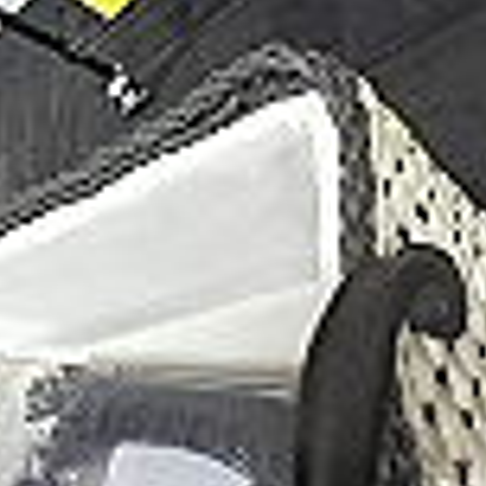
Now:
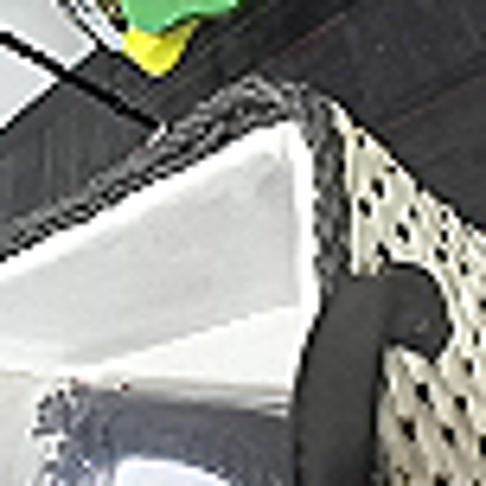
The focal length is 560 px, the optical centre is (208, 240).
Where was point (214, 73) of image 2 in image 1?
[176, 13]
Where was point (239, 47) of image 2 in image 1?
out of view
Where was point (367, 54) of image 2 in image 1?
out of view
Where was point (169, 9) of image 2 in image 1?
out of view
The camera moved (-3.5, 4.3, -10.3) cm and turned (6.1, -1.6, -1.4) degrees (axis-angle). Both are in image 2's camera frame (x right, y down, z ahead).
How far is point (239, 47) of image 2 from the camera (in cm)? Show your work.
Same point in image 1: out of view, so can't triangulate
Depth by eye ≈ 131.6 cm
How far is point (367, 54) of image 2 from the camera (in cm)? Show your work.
Same point in image 1: out of view, so can't triangulate
Depth by eye ≈ 107.0 cm
